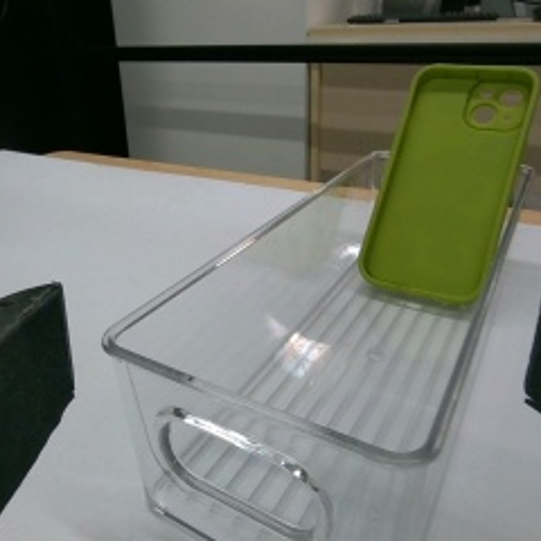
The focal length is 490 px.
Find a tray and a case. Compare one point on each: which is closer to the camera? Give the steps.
Tray: pixel (273, 420), depth ≈ 11.8 cm
Case: pixel (447, 183), depth ≈ 30.4 cm
Comparison: 11.8 < 30.4
Closer to the camera: tray
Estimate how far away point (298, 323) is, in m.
0.276
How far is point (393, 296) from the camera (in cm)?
30.2
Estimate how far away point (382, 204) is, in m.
0.315
